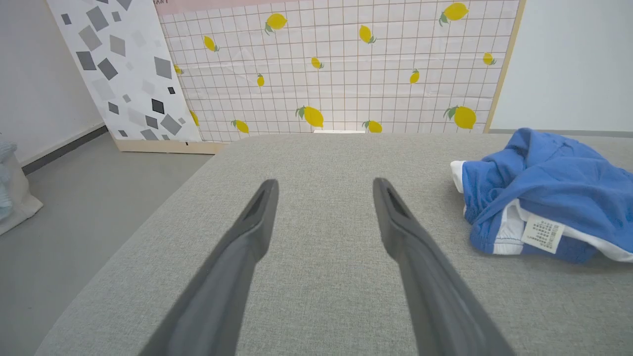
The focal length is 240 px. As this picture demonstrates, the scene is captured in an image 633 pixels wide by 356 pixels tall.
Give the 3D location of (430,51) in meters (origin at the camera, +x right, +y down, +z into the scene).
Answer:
(0.394, -0.399, 0.810)

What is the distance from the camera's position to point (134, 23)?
3.034 ft

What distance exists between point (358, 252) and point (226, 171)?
10.85 inches

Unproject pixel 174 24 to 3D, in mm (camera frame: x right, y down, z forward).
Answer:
(-536, -549, 905)

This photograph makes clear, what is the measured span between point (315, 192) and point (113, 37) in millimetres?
1201

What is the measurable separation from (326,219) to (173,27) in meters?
1.03

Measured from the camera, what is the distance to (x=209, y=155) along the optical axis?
1.21 m

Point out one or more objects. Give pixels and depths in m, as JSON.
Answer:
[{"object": "shorts", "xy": [549, 192], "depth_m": 0.207}]

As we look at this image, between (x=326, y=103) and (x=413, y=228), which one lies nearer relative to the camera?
(x=413, y=228)

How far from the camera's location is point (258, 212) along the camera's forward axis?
88 millimetres

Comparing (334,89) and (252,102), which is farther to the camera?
(252,102)

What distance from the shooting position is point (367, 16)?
2.587 ft

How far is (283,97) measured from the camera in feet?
3.25

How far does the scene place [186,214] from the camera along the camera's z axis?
0.34 m

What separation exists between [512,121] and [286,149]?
44.47 inches

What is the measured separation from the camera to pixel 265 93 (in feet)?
3.26

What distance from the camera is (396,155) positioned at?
0.40 meters
